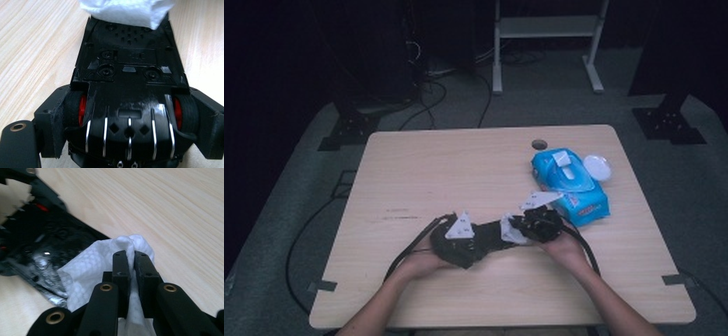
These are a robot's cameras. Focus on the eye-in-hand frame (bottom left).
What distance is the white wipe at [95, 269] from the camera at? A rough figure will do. About 9 centimeters.
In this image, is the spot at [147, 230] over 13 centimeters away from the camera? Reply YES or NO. YES.
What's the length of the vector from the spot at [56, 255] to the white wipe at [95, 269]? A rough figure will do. Estimated: 7 centimeters.
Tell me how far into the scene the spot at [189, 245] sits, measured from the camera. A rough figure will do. 17 centimeters or so.
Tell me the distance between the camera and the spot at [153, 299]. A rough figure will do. I'd say 7 centimeters.
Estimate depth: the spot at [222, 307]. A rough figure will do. 13 centimeters, roughly.
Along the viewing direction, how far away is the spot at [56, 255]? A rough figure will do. Roughly 14 centimeters.
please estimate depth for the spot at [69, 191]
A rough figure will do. About 21 centimeters from the camera.
